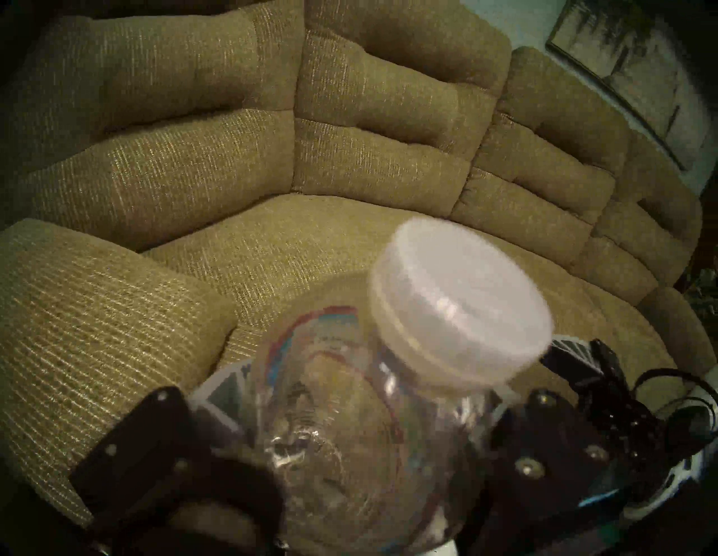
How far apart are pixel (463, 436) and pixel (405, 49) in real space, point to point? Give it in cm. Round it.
~92 centimeters
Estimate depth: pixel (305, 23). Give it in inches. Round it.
~22 inches
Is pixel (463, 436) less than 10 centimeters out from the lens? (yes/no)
Yes
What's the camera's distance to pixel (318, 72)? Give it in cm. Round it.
~62 centimeters
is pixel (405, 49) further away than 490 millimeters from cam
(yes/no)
Yes
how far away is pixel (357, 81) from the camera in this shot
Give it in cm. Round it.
~66 centimeters
